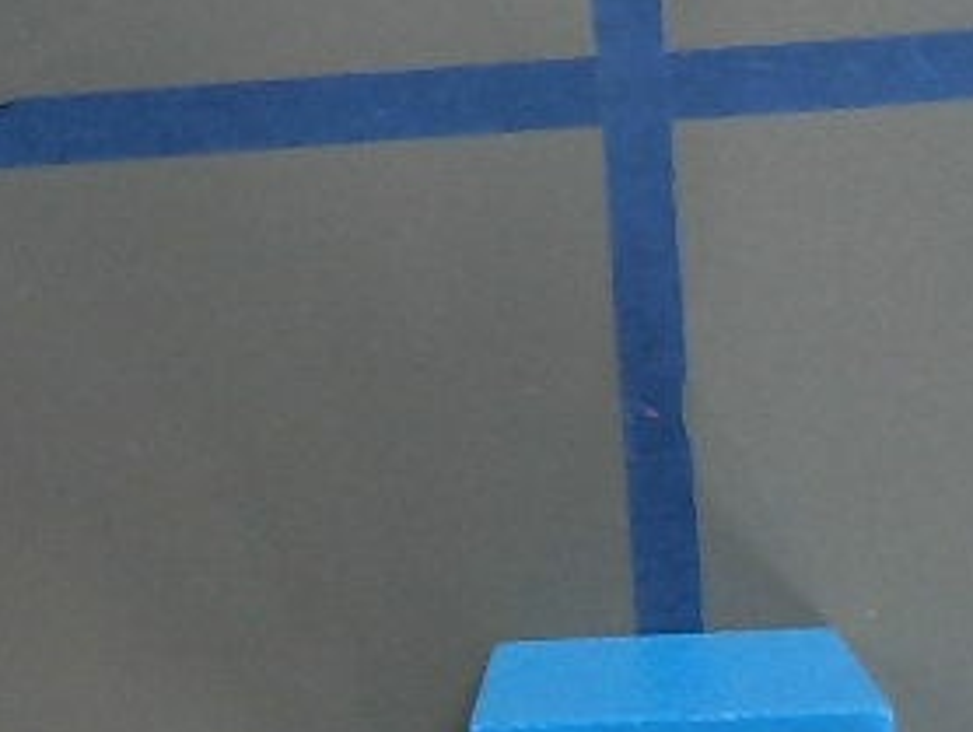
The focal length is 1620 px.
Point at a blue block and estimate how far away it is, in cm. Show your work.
Pixel: (754, 688)
Endpoints: (479, 699), (875, 689)
Apparent span = √((875 - 479)² + (699 - 689)²) = 396 px
True span ≈ 4.9 cm
Distance from the camera = focal length × true span / apparent span = 1620 × 4.9 / 396 = 20.0 cm
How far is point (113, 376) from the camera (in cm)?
23.6
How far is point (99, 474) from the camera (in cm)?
23.6
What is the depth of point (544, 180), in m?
0.235
